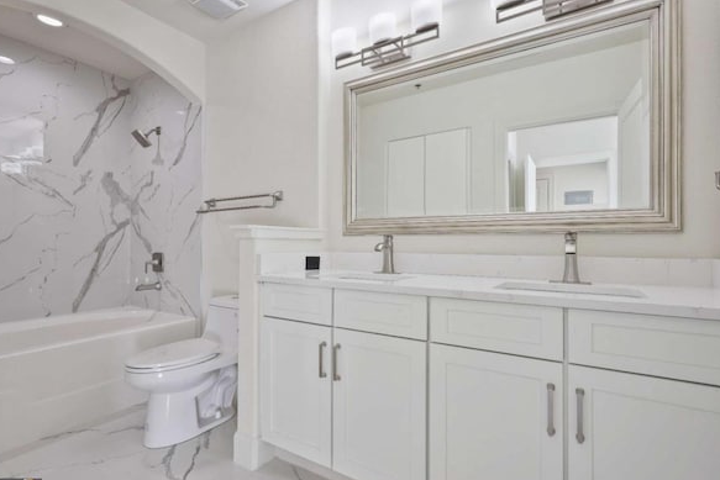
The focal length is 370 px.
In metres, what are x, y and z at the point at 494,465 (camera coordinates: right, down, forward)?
(0.42, 0.70, 1.14)

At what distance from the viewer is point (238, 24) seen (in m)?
2.37

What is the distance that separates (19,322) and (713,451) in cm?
356

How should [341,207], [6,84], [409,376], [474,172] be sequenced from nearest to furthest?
[409,376] < [474,172] < [341,207] < [6,84]

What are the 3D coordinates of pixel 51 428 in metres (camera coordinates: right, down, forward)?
(-1.65, 1.01, 1.95)

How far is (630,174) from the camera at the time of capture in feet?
4.55

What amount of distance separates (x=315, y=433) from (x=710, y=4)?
2.14 m

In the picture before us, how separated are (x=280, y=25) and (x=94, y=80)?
190cm

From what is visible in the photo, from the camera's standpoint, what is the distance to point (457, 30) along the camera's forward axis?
1.75 metres

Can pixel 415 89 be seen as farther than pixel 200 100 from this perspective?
No

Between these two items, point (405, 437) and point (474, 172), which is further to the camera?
point (474, 172)

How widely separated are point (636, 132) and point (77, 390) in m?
3.02

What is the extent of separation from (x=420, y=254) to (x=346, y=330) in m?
0.58

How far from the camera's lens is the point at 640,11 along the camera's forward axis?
1.35m

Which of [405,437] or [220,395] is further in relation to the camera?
[220,395]

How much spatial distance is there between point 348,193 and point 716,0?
1.59 m

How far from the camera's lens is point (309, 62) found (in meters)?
2.11

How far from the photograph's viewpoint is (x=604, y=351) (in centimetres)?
99

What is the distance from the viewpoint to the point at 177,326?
2.57m

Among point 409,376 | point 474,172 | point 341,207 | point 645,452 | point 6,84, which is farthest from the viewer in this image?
point 6,84

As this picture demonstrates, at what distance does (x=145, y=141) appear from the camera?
289cm

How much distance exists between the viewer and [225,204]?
2.49m

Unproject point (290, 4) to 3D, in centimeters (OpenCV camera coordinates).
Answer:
(-41, -140, 218)
